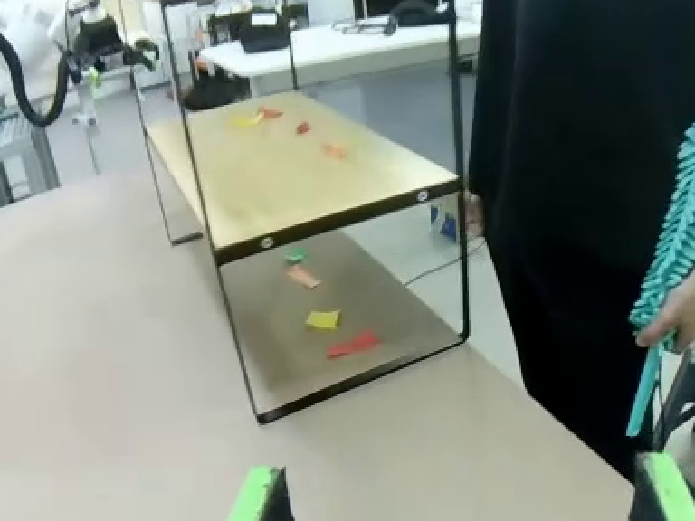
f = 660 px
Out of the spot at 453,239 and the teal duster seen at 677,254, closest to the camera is the teal duster seen at 677,254.
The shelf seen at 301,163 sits 59.0 cm from the camera.
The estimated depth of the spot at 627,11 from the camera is 60.0 cm.
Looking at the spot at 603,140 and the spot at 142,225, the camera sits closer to the spot at 603,140.
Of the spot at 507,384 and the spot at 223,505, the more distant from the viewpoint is the spot at 507,384.
